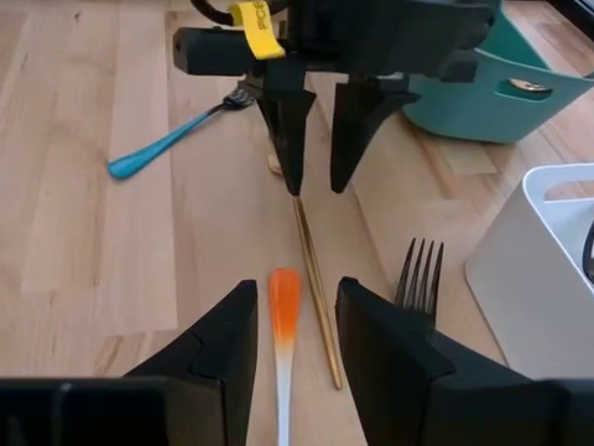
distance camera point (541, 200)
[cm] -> around 25.8 centimetres
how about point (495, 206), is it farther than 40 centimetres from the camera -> no
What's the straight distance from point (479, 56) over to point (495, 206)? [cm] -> around 11.5 centimetres
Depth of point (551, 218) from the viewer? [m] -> around 0.277 metres
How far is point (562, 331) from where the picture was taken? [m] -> around 0.210 metres
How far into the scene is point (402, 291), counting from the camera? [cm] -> around 26.9 centimetres
